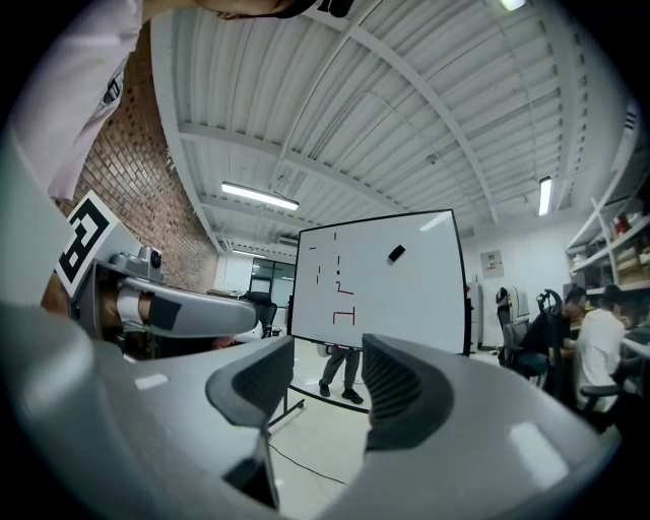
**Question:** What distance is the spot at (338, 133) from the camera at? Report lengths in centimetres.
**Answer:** 147 centimetres

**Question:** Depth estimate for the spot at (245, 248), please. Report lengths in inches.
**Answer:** 165 inches

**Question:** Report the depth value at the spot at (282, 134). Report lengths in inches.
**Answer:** 59 inches

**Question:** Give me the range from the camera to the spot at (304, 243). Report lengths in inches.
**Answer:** 51 inches

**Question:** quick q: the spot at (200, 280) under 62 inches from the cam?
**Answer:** no

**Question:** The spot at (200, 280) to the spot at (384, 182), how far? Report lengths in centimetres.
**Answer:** 483 centimetres

